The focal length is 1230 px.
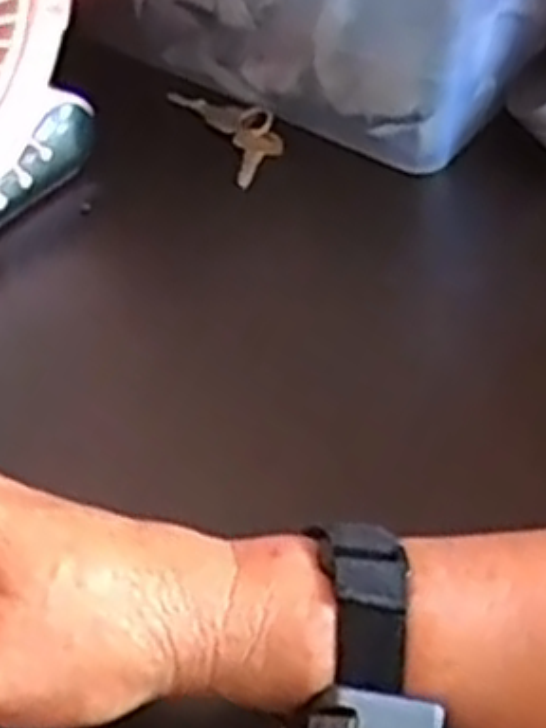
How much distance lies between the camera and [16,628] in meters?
0.322

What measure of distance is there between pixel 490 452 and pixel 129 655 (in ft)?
0.791

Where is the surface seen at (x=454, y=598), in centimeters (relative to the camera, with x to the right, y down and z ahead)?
(5.2, 6.7, 35.9)

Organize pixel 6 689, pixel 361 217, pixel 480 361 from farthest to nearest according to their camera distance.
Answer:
pixel 361 217
pixel 480 361
pixel 6 689

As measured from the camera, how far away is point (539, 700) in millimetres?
352

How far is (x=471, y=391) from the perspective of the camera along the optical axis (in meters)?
0.541

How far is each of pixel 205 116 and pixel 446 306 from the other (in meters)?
0.179

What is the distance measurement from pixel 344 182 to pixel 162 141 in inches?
3.86

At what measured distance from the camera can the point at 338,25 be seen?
0.581 m

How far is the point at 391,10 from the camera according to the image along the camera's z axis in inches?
21.75

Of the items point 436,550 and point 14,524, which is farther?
point 436,550

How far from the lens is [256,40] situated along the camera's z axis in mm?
623

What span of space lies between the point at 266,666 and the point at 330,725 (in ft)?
0.078

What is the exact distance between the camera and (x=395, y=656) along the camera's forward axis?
1.137ft

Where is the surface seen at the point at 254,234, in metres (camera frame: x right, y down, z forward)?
(-0.009, -0.063, 0.589)

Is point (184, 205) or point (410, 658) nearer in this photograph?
point (410, 658)

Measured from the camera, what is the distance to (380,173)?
627mm

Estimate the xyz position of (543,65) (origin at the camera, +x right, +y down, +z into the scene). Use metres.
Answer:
(0.162, -0.179, 0.720)

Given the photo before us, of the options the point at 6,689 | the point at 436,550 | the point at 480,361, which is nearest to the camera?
the point at 6,689

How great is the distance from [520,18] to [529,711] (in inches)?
14.28

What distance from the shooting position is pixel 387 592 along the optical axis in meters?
0.352

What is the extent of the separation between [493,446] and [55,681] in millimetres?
259
